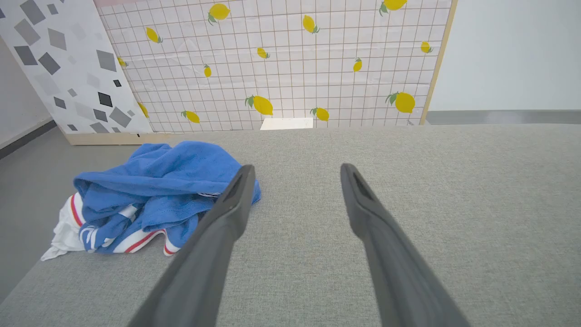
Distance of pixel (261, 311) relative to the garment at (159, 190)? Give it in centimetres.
15.3cm
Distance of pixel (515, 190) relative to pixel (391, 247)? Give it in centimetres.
33.0cm
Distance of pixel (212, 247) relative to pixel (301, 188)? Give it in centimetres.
23.6cm
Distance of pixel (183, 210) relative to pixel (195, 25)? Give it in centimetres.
79.1cm
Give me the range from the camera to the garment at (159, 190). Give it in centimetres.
22.5cm
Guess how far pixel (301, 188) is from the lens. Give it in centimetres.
29.9cm
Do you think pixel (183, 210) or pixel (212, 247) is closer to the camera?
pixel (212, 247)
